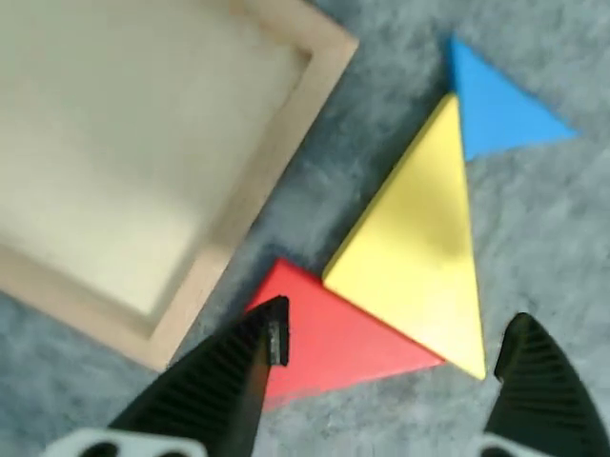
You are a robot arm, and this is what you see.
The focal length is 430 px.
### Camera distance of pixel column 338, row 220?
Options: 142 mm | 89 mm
142 mm

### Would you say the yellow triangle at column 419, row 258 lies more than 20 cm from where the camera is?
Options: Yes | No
No

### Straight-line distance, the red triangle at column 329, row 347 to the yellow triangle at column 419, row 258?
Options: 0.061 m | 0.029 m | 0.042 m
0.042 m

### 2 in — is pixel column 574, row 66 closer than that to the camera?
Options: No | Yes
No

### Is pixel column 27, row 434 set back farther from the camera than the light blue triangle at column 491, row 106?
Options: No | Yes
Yes

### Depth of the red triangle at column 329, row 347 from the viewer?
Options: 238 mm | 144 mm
144 mm

